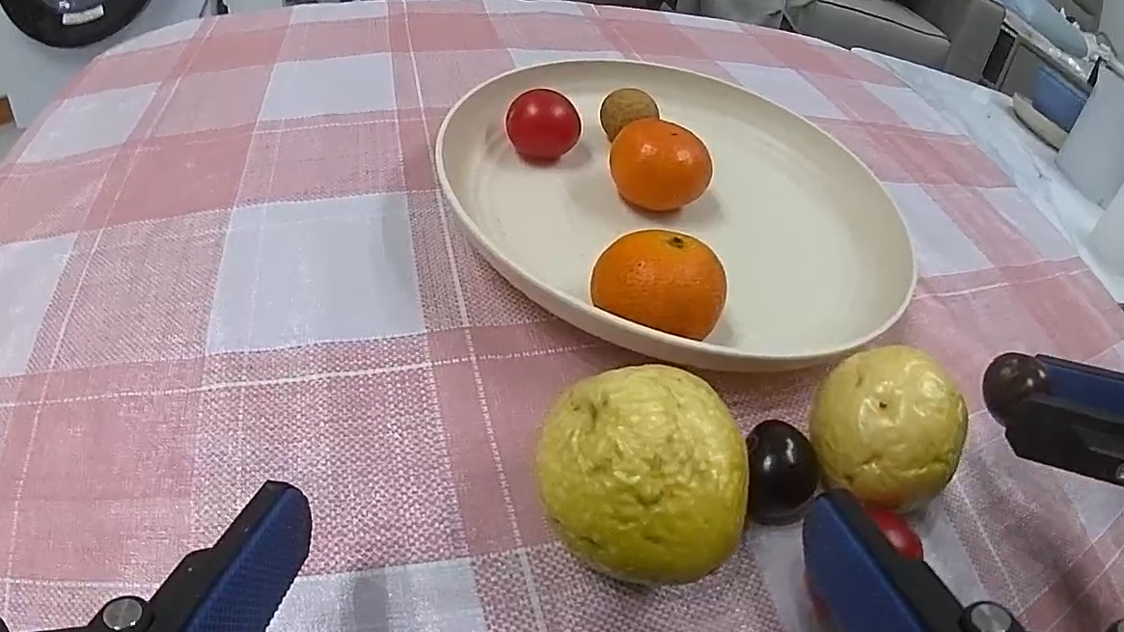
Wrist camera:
Am I right that the yellow-green fruit at (643, 453) is wider than 93 mm?
=> nope
Give the depth of the yellow-green fruit at (643, 453) relative to the camera. (Unit: mm)
=> 112
Does the cherry tomato at (540, 119) fit in 70 mm of space side to side?
=> yep
Estimate the camera's range to the cherry tomato at (540, 119). (Unit: mm)
=> 233
